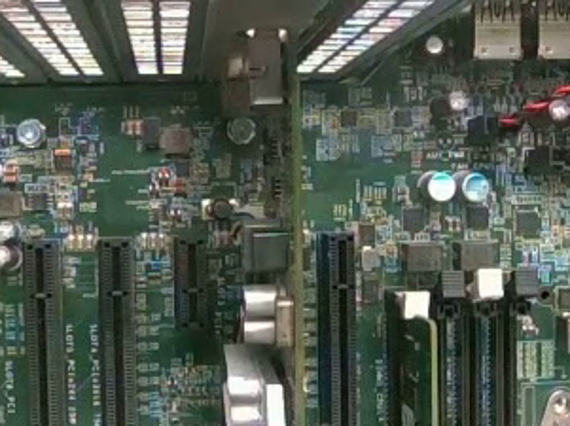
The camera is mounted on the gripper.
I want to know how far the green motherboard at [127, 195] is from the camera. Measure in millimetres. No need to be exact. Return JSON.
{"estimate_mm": 205}
